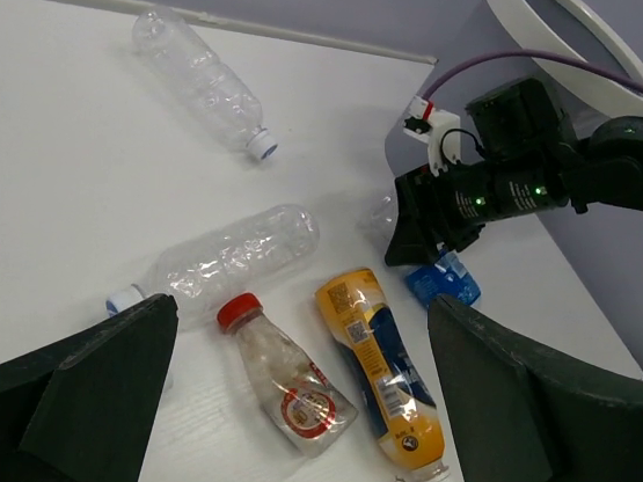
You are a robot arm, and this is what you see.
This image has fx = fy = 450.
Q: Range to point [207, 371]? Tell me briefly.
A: The estimated depth of point [207, 371] from the camera is 15.2 inches.
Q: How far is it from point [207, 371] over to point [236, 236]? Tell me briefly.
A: A straight line from point [207, 371] to point [236, 236] would be 4.7 inches long.
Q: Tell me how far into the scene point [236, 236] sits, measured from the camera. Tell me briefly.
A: Looking through the camera, point [236, 236] is about 16.0 inches away.
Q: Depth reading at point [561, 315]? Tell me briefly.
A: Seen from the camera, point [561, 315] lies at a depth of 27.3 inches.
